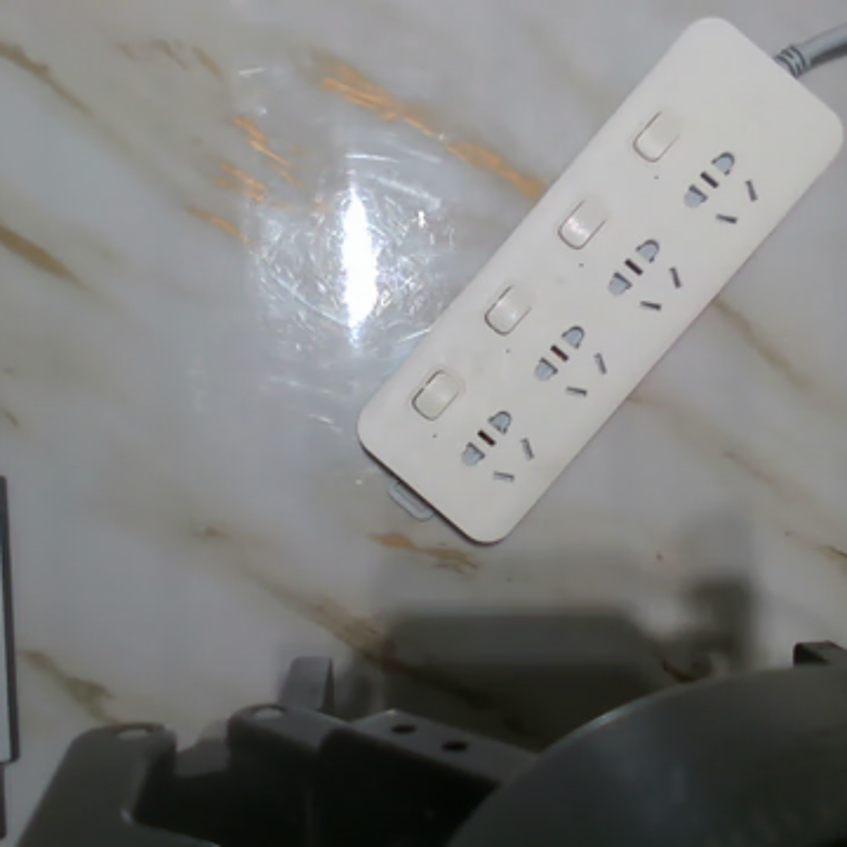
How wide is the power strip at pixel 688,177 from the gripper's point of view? 2.8 in
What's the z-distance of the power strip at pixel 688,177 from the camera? 15.6 in
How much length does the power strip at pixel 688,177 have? 8.2 in
